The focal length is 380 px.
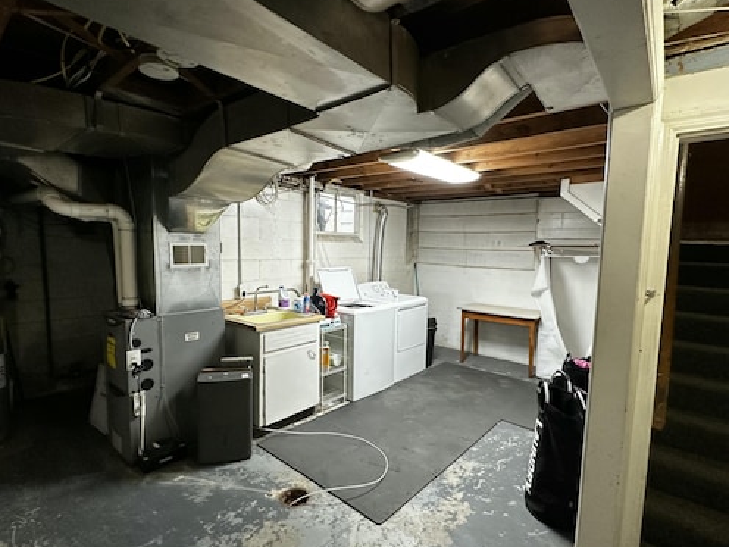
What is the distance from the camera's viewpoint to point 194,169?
7.48 feet

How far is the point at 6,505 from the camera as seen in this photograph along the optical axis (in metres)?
2.07

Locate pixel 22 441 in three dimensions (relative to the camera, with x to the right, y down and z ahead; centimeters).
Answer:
(-251, 123, 270)

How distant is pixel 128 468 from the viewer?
2.48 m

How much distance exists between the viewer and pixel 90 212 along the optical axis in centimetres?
245

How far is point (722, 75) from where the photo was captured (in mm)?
1277

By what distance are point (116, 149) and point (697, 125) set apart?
282cm

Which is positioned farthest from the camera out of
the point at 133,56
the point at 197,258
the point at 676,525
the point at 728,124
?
the point at 197,258

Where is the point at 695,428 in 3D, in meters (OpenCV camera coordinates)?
(1.85, 0.87, 2.19)

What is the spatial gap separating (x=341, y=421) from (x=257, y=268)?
1.73 meters

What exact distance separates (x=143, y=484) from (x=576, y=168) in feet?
13.6

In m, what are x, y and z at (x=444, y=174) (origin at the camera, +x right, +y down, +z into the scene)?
(0.66, -0.82, 3.23)

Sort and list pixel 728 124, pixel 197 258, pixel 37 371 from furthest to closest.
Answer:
1. pixel 37 371
2. pixel 197 258
3. pixel 728 124

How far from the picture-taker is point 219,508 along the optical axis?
2.14m

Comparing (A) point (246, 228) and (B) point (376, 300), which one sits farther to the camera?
(B) point (376, 300)

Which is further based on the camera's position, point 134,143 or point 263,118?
point 134,143

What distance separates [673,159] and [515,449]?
2.32 metres

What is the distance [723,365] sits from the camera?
7.72ft

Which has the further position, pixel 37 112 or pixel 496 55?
pixel 37 112

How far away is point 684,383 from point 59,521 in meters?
3.64

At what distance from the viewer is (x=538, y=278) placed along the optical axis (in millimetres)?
4540

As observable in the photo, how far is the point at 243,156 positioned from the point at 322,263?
8.61 feet

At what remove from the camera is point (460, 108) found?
147cm
